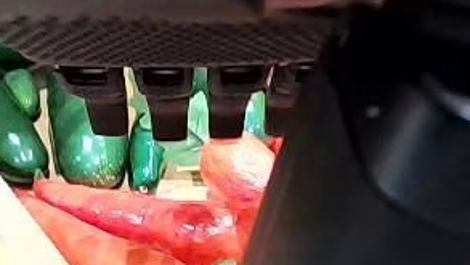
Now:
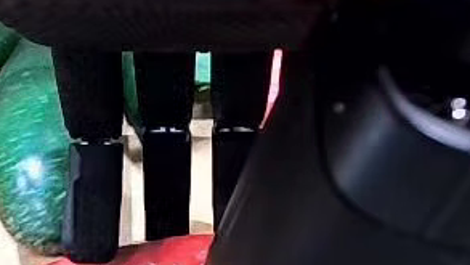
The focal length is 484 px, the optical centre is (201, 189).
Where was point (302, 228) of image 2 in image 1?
on the gripper
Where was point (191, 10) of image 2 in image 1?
on the gripper
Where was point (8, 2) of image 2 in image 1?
on the gripper
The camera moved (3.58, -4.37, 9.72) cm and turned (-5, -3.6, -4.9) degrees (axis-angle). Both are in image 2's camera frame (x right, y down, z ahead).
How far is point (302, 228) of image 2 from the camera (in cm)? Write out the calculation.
Match in image 1: it moves with the camera, so can't triangulate
Depth by eye ≈ 6.3 cm
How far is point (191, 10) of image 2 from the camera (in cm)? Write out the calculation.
Match in image 1: it moves with the camera, so can't triangulate
Depth by eye ≈ 6.2 cm
